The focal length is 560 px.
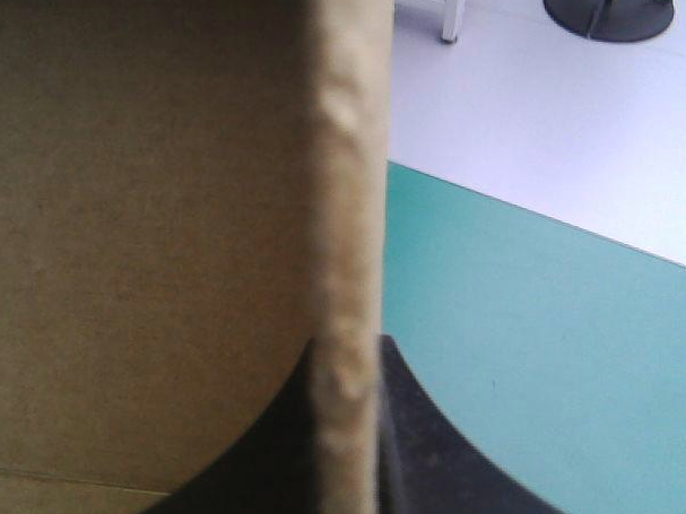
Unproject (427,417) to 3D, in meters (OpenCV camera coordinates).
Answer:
(0.013, 0.025, 0.088)

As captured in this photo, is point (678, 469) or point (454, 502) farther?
point (678, 469)

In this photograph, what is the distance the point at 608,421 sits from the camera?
1.677 ft

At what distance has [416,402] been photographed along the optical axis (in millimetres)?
92

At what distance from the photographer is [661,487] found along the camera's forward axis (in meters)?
0.479

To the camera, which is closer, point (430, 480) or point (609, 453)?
point (430, 480)

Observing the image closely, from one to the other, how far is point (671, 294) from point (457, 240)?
22.2 centimetres

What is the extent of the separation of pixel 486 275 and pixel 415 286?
3.08 inches

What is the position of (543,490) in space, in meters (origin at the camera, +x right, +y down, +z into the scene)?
(0.168, 0.196, 0.483)

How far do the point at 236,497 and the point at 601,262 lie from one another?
0.613m

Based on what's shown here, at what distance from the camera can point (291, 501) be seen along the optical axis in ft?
0.214

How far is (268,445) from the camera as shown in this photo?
79 millimetres

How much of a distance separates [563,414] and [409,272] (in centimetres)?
20.1

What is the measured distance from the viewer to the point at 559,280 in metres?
0.596

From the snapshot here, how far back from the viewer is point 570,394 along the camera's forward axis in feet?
1.729

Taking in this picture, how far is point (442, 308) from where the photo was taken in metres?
0.584

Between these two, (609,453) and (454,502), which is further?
(609,453)

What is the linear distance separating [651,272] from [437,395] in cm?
27.0

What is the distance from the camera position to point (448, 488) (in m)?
0.069

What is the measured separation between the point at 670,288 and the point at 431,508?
61.5 cm

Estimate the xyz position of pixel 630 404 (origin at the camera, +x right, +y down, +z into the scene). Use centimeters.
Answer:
(26.1, 13.4, 51.9)
